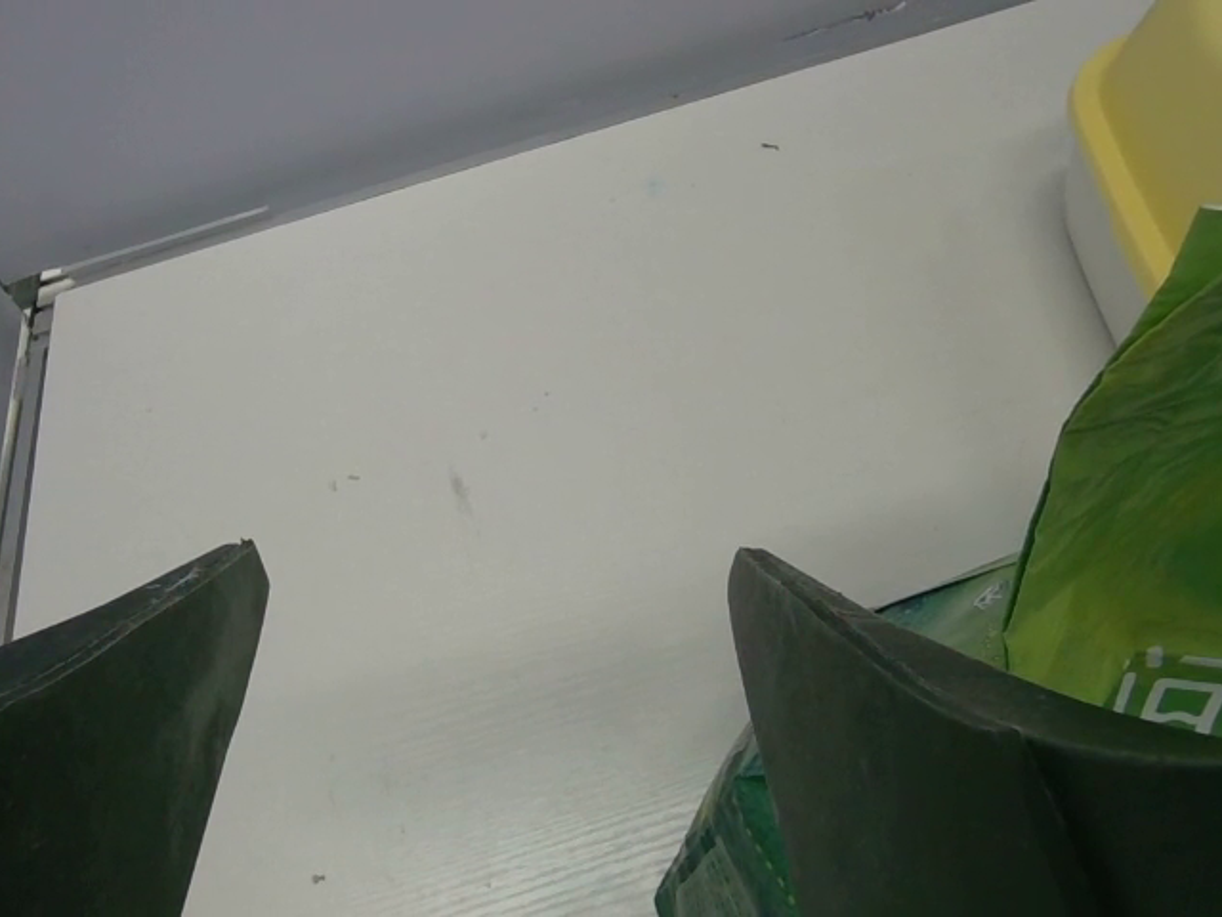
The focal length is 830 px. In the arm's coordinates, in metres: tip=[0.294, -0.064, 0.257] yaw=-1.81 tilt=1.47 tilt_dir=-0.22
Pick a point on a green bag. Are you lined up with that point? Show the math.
Green bag: pixel (1163, 629)
Spot straight below the gripper: (617, 821)
Offset right in the picture ≈ 0.139 m
Offset up in the picture ≈ 0.003 m
Picture right, in the arm's axes = (cos(yaw), sin(yaw)) = (cos(-1.81), sin(-1.81)) = (-0.237, -0.972)
Picture up, in the arm's axes = (-sin(yaw), cos(yaw)) = (0.972, -0.237)
Move = offset right × picture right + offset up × picture up = 0.139 × (-0.237, -0.972) + 0.003 × (0.972, -0.237) = (-0.030, -0.136) m
Target = tip + move = (0.294, -0.064) + (-0.030, -0.136) = (0.264, -0.200) m
Distance to move = √((-0.030)² + (-0.136)²) = 0.139 m
Lined up (within 0.02 m)? 0.139 ≥ 0.02, so no
